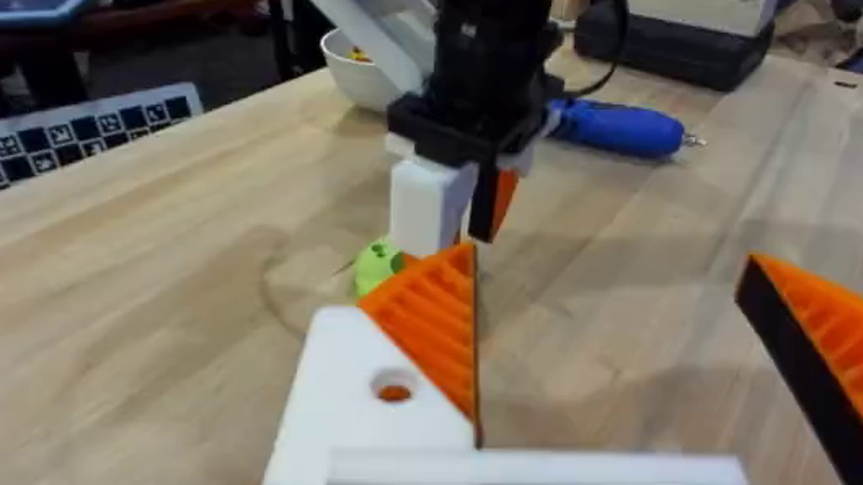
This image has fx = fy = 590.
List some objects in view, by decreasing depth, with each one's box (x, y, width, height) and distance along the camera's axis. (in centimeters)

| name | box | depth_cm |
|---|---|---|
| black case | [574, 2, 199, 89] | 75.2 |
| white bowl | [321, 29, 80, 84] | 61.9 |
| blue screwdriver | [550, 100, 135, 58] | 58.6 |
| green toy | [354, 238, 51, 61] | 42.8 |

